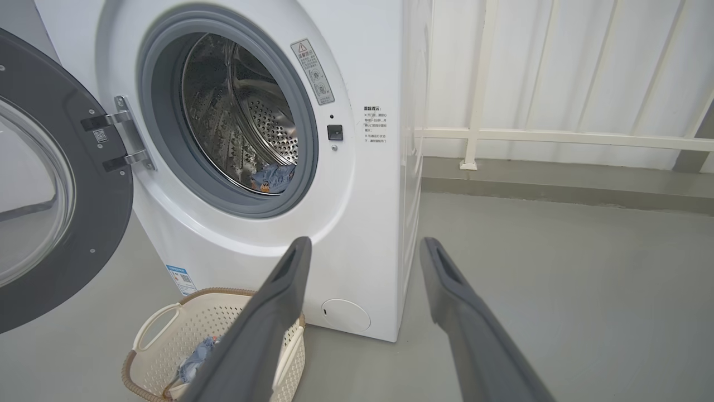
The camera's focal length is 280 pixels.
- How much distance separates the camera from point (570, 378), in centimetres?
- 46.5 centimetres
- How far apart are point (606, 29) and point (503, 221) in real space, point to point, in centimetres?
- 64.6 centimetres
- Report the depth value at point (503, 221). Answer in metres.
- 0.858 metres
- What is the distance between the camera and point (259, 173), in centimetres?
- 64.8 centimetres
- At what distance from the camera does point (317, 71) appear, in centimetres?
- 33.6 centimetres
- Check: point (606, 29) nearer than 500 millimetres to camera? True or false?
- false
